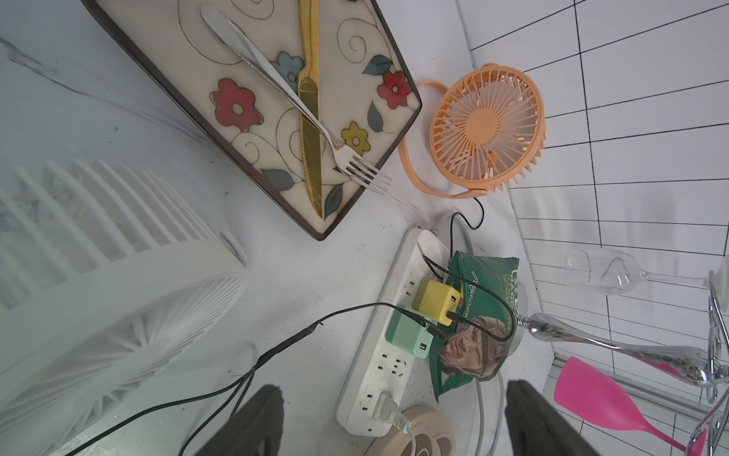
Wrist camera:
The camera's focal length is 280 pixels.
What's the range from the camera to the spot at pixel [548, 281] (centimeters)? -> 64.4
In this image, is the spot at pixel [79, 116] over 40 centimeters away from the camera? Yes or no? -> No
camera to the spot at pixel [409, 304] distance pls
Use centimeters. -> 35.0
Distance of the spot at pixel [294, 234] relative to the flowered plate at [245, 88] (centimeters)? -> 12.3
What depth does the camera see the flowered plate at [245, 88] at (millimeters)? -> 225
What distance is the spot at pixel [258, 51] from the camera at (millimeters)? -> 228
